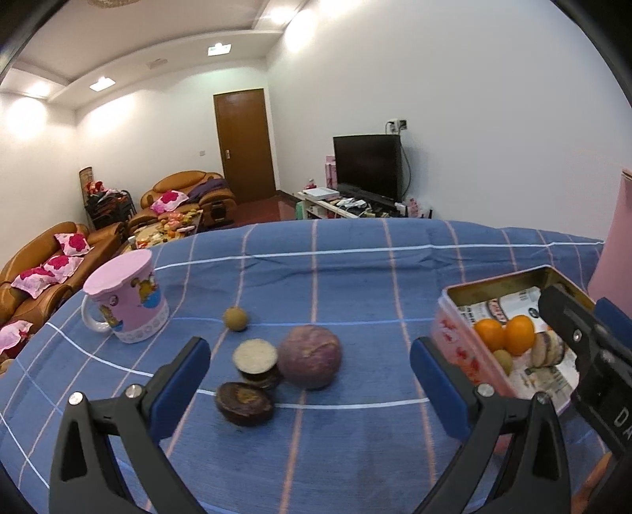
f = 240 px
Question: The pink mug never gets reached by a sideways scan starting at the image centre if the scan goes which way, right or left?
Answer: right

Question: Which way must the camera pan, right or left, for the pink mug to arrive at the middle of the frame?
Answer: left

Question: Starting a slow downward pan at the top of the picture, which would a viewer see before the other: the dark brown round fruit at (244,404) or the pink mug?
Answer: the pink mug

